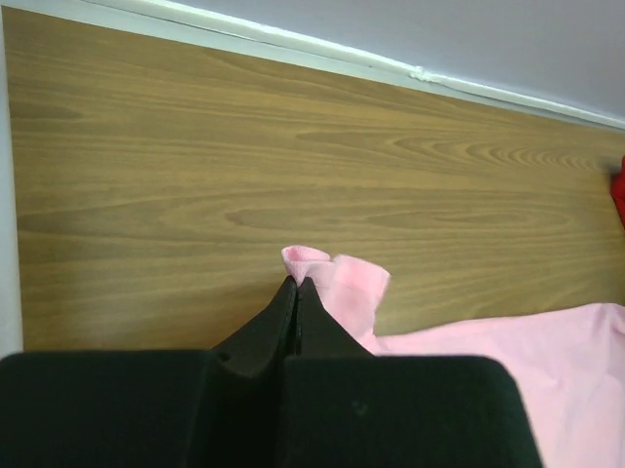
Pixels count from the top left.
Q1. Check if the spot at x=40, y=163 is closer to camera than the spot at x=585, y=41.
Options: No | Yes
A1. Yes

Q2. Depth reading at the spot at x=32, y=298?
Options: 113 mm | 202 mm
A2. 202 mm

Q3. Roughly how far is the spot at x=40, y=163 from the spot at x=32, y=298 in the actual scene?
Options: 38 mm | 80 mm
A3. 80 mm

